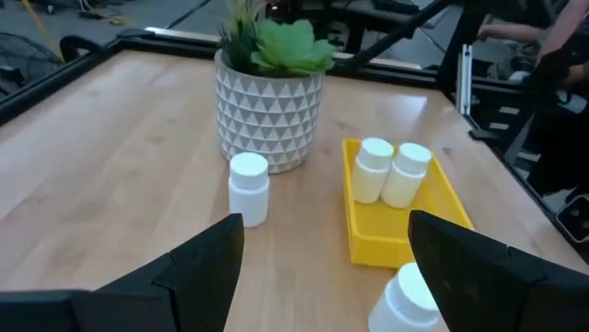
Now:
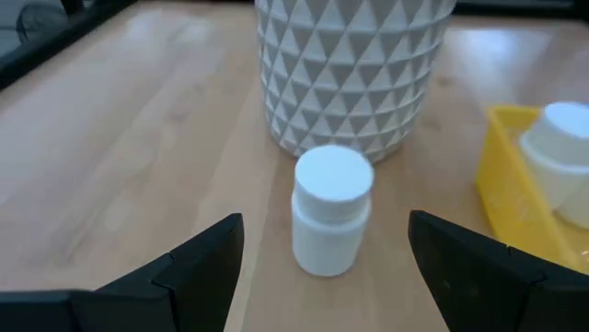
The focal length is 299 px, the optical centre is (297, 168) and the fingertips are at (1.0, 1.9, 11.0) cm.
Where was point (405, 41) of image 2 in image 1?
[292, 102]
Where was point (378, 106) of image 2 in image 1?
[282, 136]
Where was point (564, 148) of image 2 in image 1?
[371, 160]
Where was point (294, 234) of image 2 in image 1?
[229, 201]
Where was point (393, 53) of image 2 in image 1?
[286, 108]
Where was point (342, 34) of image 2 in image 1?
[259, 98]
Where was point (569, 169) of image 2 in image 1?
[374, 171]
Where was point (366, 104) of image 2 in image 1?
[275, 134]
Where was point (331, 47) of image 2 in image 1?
[254, 103]
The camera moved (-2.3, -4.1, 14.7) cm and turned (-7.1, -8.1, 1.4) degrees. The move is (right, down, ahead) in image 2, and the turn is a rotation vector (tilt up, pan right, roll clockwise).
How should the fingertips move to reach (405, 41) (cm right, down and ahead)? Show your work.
Same point in image 1: (292, 102)
Lens distortion: small
Corrected for the turn = (292, 102) rotated by (7.1, 8.1, -1.4) degrees = (333, 61)
Parallax in x = 333 - 405 = -72 px
Pixels from centre = 333 - 297 = 36 px
Depth = (focal length × move right - pixels from centre × move ahead) / parallax = (299 × (-2.3) - 36 × 14.7) / (-72) = (-687.7 - 529.2) / (-72) = -1216.9 / (-72) = 16.9 cm
Right of the camera ≈ 6.2 cm
Down from the camera ≈ -7.3 cm
From the fingertips = (right, down, depth) - fingertips = (6.2, -7.3, 16.9) - (1.0, 1.9, 11.0) = (5.2, -9.2, 5.9) cm
If I closed now, would that point be between the fingertips? no
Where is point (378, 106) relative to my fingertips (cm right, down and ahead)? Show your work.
Same point in image 1: (282, 136)
Lens distortion: small
Corrected for the turn = (282, 136) rotated by (7.1, 8.1, -1.4) degrees = (323, 97)
Parallax in x = 323 - 378 = -55 px
Pixels from centre = 323 - 297 = 26 px
Depth = (focal length × move right - pixels from centre × move ahead) / parallax = (299 × (-2.3) - 26 × 14.7) / (-55) = (-687.7 - 382.2) / (-55) = -1069.9 / (-55) = 19.5 cm
Right of the camera = (x - centre x) × depth / focal length = (378 - 297) × 19.5 / 299 = 5.3 cm
Down from the camera = (y - centre y) × depth / focal length = (106 - 168) × 19.5 / 299 = -4.0 cm
From the fingertips = (right, down, depth) - fingertips = (5.3, -4.0, 19.5) - (1.0, 1.9, 11.0) = (4.3, -5.9, 8.5) cm
If I closed now, would that point be between the fingertips? no
